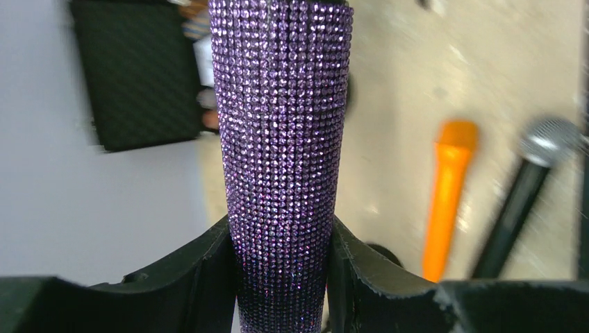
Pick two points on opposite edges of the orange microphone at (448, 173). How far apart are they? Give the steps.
Real span ≈ 21.7 cm
Opposite edges: (423, 271), (462, 120)
Span in the image = √((462 - 423)² + (271 - 120)²) = 156 px
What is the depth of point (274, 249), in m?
0.095
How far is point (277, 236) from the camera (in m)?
0.093
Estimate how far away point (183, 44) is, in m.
0.636
